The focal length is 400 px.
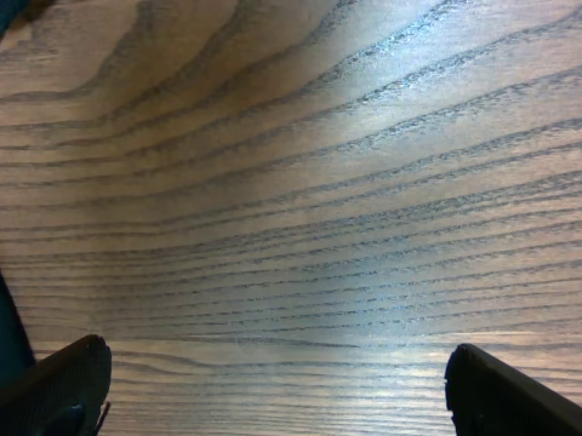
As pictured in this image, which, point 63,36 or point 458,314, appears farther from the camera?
point 458,314

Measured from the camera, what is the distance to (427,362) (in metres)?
0.156

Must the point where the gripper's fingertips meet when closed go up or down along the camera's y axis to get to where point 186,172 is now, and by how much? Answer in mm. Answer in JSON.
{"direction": "up", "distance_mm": 49}

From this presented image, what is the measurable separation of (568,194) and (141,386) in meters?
0.179

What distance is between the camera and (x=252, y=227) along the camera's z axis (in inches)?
5.47

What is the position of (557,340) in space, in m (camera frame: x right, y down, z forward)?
(0.101, 0.047, 0.150)

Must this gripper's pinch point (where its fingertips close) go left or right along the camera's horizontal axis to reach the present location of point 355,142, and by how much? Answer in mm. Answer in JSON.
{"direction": "right", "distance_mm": 24}

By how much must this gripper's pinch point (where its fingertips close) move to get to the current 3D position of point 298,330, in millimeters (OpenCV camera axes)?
(6, 10, 58)

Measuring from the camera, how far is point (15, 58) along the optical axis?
122mm

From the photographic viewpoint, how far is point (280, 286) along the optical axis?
0.482ft

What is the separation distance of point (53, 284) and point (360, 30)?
0.144 m

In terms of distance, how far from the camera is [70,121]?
0.128m

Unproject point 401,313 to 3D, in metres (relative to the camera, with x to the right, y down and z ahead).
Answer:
(0.042, 0.036, 0.149)

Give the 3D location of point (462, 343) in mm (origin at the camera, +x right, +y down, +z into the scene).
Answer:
(66, 48, 152)

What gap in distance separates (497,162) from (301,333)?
92 millimetres

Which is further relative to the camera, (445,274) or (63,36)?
(445,274)

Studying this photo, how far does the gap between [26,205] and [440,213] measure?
0.482ft

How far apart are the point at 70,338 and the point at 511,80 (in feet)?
0.613

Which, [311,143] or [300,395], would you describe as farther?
[300,395]

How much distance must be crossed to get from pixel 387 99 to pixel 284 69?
0.033m

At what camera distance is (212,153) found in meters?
0.130

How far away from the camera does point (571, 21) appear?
11.2 cm

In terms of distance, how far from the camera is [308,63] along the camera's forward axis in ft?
0.389

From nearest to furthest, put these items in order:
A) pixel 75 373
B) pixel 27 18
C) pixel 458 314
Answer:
pixel 75 373 < pixel 27 18 < pixel 458 314

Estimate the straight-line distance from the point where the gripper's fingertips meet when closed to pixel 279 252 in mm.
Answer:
52

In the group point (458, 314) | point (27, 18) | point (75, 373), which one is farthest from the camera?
point (458, 314)

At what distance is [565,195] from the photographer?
0.130 m
